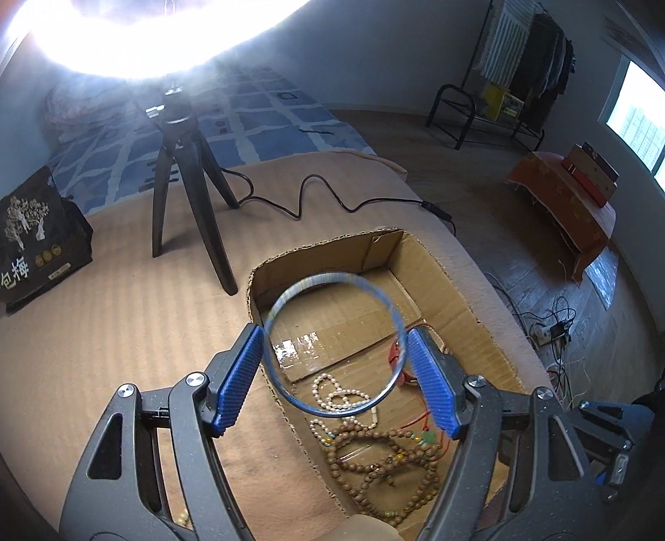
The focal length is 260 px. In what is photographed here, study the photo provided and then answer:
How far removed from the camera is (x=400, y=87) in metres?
1.460

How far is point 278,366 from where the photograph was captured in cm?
20.1

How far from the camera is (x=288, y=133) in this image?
1.652ft

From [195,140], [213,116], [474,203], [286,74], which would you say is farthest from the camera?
[286,74]

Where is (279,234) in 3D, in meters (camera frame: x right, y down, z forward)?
(-0.066, -0.035, 0.311)

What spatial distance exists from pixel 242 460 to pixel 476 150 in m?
2.018

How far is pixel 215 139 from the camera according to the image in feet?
1.525

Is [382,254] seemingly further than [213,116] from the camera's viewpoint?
No

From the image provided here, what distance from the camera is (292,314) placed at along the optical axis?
0.240 m

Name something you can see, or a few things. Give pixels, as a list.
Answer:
- thin blue metal bangle (291,395)

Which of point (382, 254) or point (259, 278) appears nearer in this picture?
point (259, 278)

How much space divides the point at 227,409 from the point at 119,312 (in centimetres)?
24.9

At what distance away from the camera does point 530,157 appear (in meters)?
1.031

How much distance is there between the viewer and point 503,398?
0.213 ft

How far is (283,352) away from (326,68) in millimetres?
1574

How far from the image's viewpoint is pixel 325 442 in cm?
17.0

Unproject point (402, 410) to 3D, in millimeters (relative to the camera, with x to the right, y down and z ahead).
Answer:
(63, 134, 199)

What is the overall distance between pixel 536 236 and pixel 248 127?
1360 mm
